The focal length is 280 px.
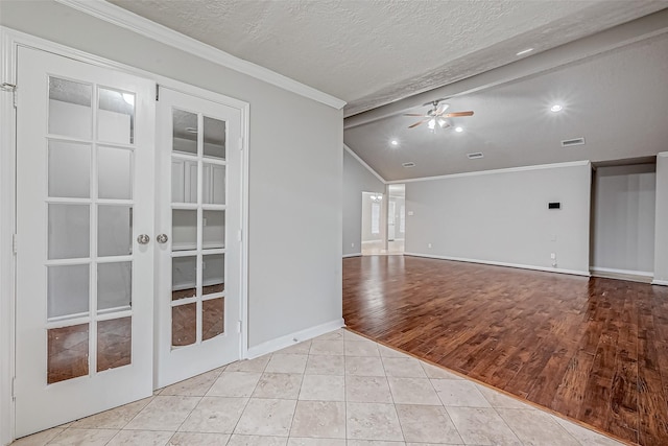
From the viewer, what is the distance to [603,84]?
425 centimetres

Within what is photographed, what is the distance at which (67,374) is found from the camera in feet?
5.58

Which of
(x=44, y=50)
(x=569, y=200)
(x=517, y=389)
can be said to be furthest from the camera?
(x=569, y=200)

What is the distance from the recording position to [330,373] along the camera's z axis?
228cm

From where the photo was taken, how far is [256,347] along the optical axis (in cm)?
254

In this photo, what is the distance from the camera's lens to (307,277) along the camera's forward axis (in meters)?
2.94

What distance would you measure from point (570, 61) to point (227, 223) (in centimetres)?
421

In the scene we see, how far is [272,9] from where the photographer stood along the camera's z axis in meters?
1.76

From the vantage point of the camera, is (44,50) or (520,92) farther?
(520,92)

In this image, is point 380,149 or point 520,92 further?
point 380,149

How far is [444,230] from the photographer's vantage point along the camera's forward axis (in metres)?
8.60

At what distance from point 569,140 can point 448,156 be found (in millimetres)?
2460

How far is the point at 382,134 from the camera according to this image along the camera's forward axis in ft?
24.0

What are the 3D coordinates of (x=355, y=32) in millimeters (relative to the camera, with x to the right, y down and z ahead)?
(149, -1326, 1977)

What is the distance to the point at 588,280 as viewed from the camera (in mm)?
5910

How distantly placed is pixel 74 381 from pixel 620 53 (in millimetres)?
6497

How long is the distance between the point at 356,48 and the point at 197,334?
2.53 meters

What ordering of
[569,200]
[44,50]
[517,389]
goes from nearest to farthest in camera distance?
[44,50]
[517,389]
[569,200]

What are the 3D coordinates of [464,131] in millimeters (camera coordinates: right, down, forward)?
(2886, -2023, 6238)

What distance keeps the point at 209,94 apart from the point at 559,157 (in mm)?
7356

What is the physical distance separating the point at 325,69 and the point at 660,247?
7.35 meters

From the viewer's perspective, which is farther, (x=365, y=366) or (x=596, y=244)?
(x=596, y=244)

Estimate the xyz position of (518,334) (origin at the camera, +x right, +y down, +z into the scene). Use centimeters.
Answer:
(203, 123, 312)
